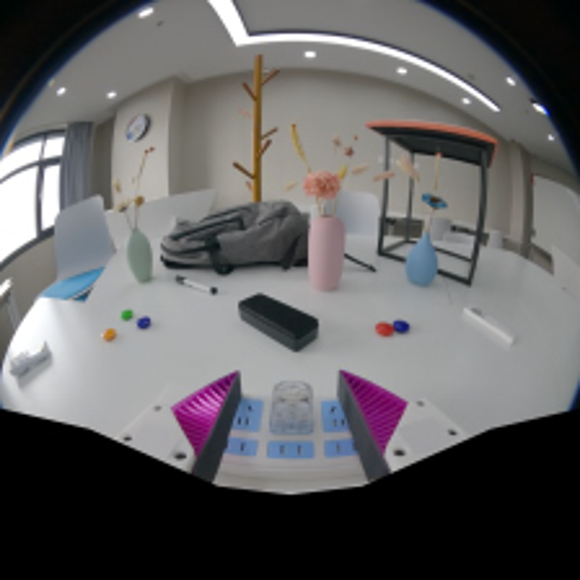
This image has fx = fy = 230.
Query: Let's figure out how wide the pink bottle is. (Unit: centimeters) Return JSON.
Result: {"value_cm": 7.0}
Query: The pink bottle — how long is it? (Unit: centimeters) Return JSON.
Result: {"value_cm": 14.6}
